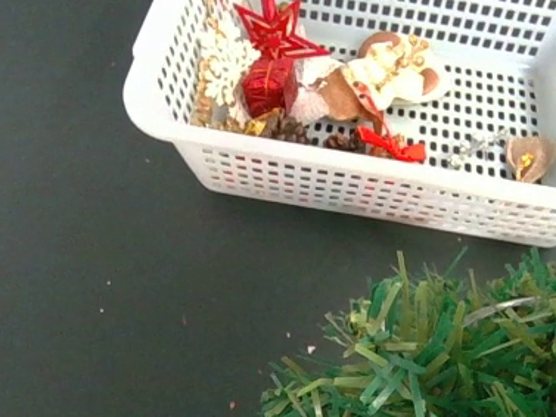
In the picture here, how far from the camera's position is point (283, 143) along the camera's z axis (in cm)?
33.7

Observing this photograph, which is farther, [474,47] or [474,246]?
[474,47]

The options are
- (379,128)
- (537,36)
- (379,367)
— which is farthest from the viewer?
(537,36)

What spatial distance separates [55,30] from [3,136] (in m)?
0.126

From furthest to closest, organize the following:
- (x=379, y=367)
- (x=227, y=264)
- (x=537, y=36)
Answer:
(x=537, y=36) > (x=227, y=264) > (x=379, y=367)

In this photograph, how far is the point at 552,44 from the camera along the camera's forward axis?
50.5cm

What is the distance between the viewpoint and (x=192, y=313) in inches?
15.24

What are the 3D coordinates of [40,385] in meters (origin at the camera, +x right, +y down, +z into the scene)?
(-0.148, 0.111, 0.356)

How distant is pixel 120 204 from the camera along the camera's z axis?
17.09 inches

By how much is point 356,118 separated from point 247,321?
0.196 metres

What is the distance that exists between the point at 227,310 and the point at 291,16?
0.851 ft

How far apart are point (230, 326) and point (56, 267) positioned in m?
0.129

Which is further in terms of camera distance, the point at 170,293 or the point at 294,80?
the point at 294,80

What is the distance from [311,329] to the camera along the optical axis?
0.384 m

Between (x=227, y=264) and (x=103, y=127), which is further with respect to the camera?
(x=103, y=127)

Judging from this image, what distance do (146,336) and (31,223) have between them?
0.126 m

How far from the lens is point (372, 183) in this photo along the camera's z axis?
36.7 cm

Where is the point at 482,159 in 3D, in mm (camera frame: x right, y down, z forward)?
(165, -39, 464)

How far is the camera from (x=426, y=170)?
329 millimetres

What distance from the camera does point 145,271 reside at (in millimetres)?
403

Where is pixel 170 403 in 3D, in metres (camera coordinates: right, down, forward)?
(-0.067, 0.121, 0.352)

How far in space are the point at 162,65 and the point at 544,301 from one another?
0.299 metres

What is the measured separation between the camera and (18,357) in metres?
0.366
